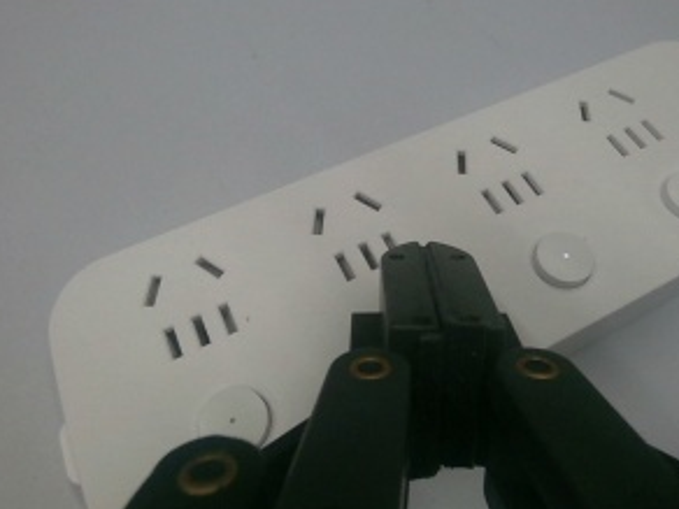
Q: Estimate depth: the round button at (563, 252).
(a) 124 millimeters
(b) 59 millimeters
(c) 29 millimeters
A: a
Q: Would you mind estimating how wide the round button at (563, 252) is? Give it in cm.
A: 1.5 centimeters
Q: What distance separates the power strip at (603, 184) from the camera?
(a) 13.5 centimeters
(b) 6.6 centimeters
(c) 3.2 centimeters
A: a
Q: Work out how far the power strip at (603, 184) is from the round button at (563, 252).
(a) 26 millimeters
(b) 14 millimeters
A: a
